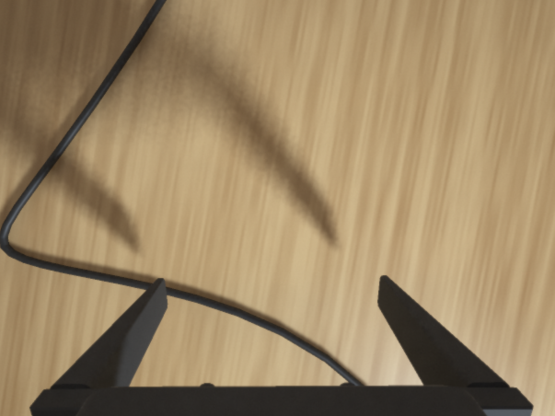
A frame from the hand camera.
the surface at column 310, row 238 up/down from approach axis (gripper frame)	1.7 centimeters up
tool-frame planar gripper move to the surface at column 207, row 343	3.3 centimeters left, 3.8 centimeters down
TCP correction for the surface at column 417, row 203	7.6 centimeters right, 3.5 centimeters up
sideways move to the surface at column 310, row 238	2.1 centimeters right
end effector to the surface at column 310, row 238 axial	2.3 centimeters
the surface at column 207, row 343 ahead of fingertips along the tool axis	0.9 centimeters
